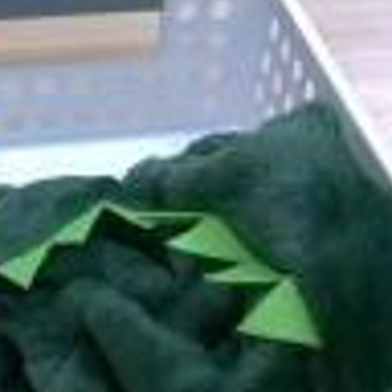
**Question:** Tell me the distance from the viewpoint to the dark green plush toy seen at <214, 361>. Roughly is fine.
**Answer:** 209 millimeters.

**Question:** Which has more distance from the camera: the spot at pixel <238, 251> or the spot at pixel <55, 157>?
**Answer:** The spot at pixel <55, 157>.

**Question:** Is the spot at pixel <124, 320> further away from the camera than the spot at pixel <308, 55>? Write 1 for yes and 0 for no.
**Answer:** 0

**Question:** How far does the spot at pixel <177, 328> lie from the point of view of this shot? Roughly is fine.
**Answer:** 219 millimeters.

